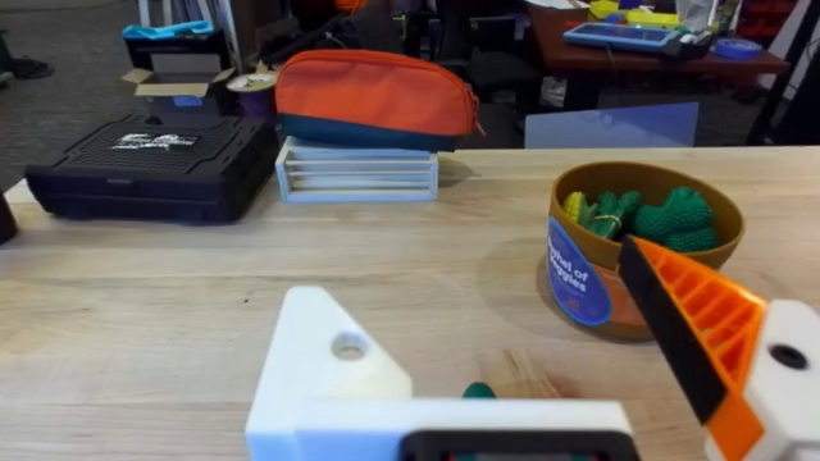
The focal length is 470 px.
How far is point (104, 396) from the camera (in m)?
0.339
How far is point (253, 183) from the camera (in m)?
0.553
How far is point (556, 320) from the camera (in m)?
0.397
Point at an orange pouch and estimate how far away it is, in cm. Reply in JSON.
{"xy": [363, 97], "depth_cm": 52.3}
